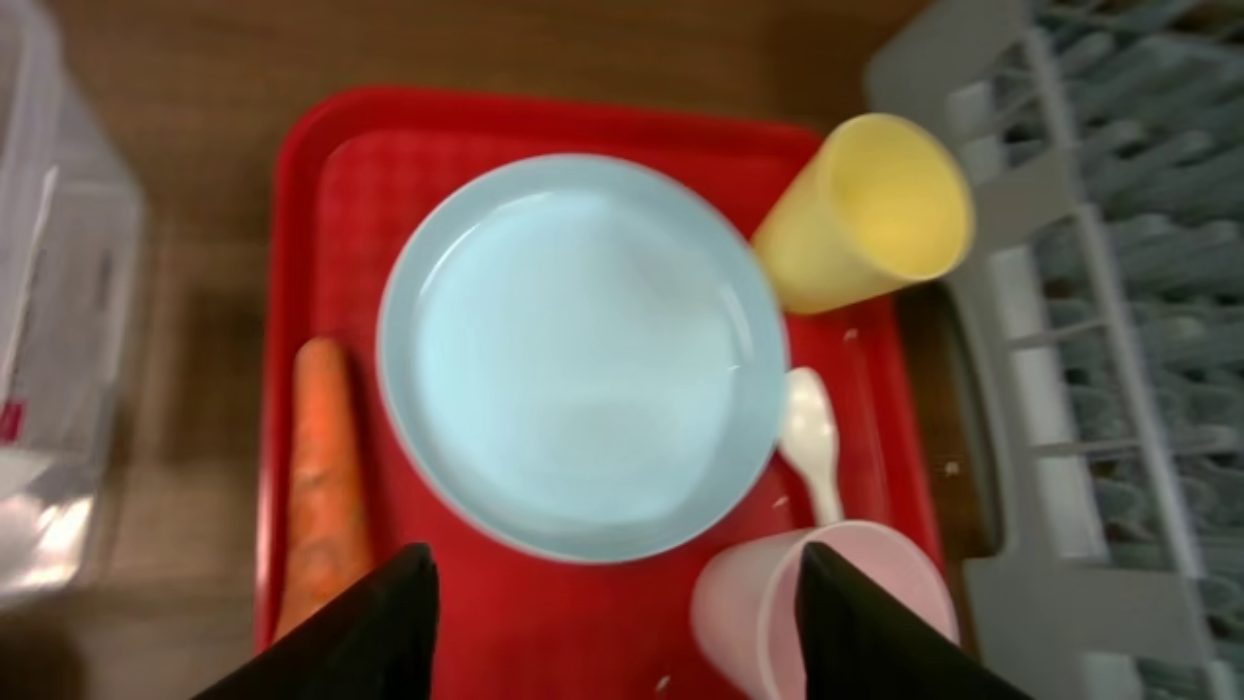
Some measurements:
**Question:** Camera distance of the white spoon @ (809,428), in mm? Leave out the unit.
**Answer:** 307

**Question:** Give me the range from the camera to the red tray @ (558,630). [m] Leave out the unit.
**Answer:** 0.261

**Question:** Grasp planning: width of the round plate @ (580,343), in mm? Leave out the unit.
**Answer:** 182

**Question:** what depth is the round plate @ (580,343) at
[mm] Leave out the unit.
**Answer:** 294

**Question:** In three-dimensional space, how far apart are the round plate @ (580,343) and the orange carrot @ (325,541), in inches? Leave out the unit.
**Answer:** 5.2

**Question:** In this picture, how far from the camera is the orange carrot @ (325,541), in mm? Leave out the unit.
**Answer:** 222

